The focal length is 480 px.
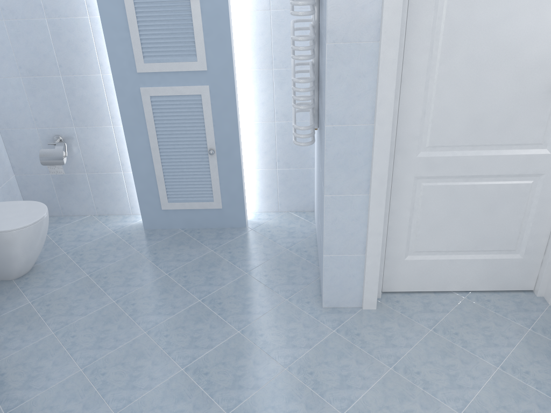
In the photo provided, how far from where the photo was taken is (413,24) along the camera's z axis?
1899mm

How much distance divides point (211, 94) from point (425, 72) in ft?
4.15

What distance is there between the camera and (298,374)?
213 cm

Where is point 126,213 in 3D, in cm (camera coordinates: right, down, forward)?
(-107, 5, 342)

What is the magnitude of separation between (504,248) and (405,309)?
1.93 ft

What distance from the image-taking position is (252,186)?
10.8 feet

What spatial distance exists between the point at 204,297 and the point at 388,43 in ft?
5.23

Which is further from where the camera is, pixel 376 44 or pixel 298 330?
pixel 298 330

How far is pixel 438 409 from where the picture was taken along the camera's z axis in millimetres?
1944

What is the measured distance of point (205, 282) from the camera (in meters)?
2.72

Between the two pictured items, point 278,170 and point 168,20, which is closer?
point 168,20

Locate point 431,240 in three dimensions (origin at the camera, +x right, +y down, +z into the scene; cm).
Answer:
(79, 17, 241)

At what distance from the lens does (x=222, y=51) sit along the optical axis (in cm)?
265

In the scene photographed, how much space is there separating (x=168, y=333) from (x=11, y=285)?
42.6 inches

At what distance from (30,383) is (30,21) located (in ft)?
6.59

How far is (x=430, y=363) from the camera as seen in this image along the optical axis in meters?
2.15

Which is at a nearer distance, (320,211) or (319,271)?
(320,211)

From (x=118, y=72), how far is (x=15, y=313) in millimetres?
1435

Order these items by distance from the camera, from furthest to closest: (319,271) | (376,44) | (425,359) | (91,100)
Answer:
(91,100)
(319,271)
(425,359)
(376,44)

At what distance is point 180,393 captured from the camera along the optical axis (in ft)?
6.76

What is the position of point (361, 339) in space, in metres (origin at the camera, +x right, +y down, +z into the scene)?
(0.41, 0.64, 2.30)

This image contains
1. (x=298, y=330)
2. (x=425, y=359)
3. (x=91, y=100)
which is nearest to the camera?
(x=425, y=359)

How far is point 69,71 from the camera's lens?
115 inches
